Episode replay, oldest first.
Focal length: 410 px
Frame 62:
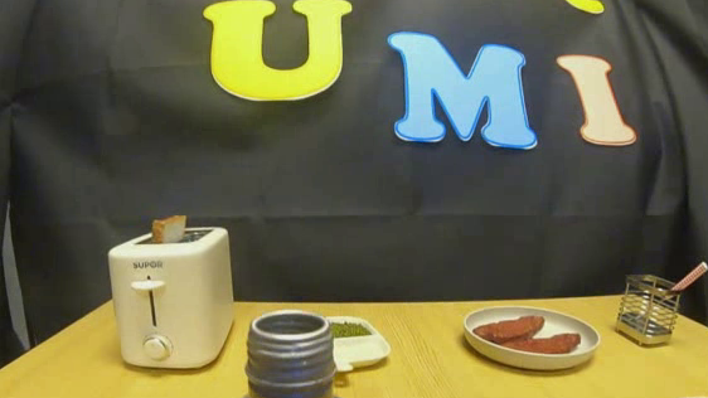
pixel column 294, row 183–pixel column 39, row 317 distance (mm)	670
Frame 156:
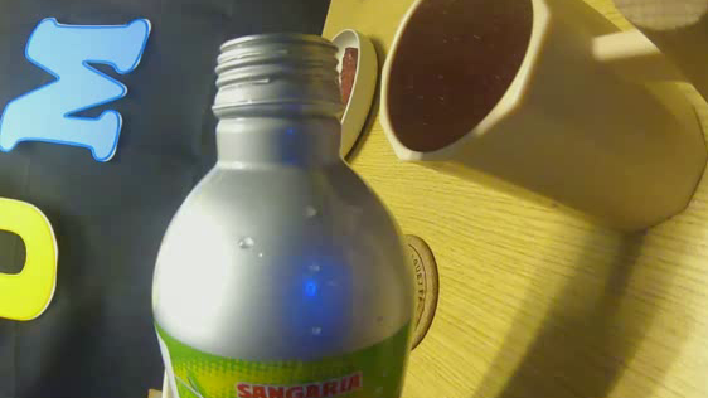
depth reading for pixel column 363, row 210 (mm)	89
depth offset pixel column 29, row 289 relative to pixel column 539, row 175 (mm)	508
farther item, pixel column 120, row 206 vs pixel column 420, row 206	pixel column 120, row 206
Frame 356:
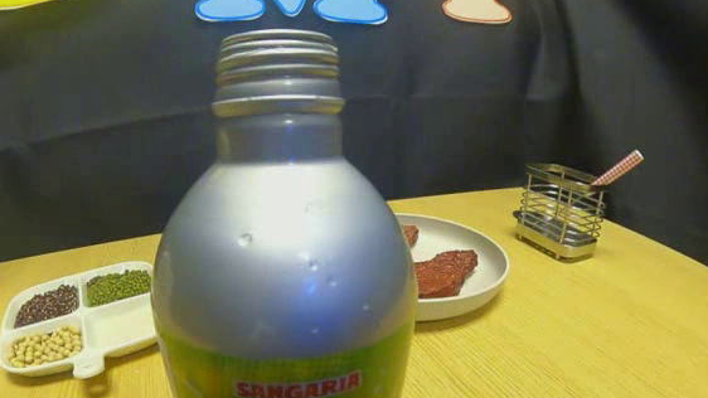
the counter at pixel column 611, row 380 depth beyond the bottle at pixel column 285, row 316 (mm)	153
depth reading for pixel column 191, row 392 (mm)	76
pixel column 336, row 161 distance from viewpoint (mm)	93
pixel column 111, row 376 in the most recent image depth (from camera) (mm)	219
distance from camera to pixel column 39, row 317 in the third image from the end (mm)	690
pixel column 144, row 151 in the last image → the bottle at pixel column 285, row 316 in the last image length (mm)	569
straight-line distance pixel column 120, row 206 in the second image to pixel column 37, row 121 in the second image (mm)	293
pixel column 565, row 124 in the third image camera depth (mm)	936
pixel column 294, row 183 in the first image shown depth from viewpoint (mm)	811
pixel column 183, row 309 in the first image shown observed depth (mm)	408
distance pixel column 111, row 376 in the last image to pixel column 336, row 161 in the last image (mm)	247
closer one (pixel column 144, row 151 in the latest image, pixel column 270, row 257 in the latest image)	pixel column 270, row 257 in the latest image
